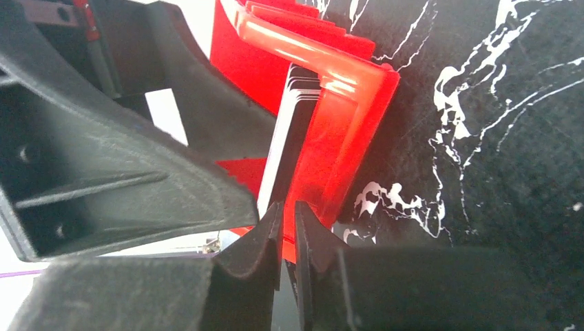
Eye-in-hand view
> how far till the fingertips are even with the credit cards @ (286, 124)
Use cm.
approx. 2.2 cm
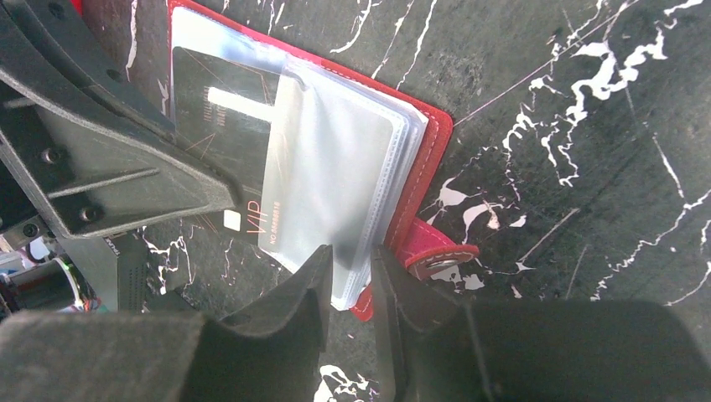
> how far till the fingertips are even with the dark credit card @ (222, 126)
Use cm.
approx. 4.7 cm
